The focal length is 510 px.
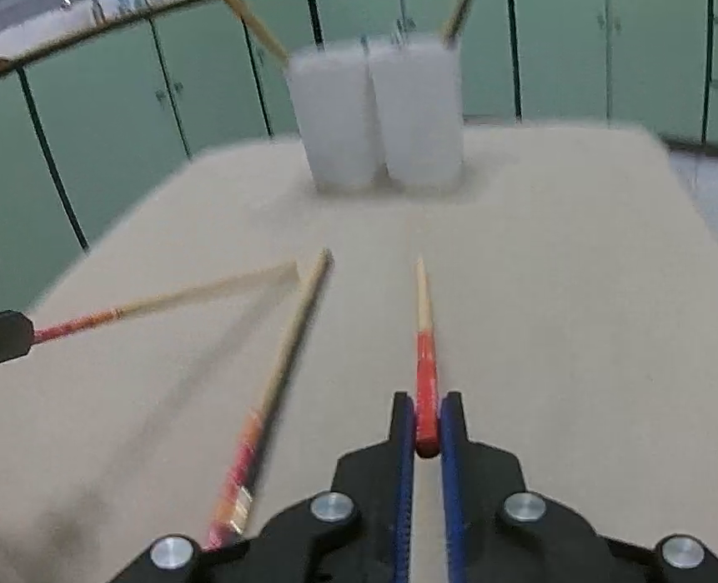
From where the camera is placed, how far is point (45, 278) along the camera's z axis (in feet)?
4.675

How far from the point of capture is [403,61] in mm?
376

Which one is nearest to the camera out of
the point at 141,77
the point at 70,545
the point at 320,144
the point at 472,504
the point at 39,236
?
the point at 472,504

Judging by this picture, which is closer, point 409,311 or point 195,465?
point 195,465

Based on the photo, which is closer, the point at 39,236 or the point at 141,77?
the point at 39,236

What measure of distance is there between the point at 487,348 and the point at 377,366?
60 millimetres

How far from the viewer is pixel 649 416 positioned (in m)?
0.205

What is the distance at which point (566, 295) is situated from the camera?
0.289m

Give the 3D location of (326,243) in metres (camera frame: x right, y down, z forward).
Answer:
(-0.025, -0.037, 0.393)

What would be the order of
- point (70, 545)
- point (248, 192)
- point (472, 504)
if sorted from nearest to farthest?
1. point (472, 504)
2. point (70, 545)
3. point (248, 192)

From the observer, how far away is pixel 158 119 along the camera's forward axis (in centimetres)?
160.2

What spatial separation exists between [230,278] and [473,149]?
0.909ft

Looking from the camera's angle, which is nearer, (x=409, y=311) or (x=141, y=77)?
(x=409, y=311)

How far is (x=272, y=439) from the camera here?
0.243 m

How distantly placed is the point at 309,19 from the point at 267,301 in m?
2.157

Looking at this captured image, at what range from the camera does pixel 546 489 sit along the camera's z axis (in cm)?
19.0

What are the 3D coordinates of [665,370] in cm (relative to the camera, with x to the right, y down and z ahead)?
(15.3, 4.1, 22.4)

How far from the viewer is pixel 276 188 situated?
0.505 m

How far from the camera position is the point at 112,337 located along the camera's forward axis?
1.132ft

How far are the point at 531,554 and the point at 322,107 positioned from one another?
414 mm

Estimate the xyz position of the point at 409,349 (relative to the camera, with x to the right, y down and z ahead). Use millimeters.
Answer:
(27, 32, 278)

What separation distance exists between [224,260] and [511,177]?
0.255m
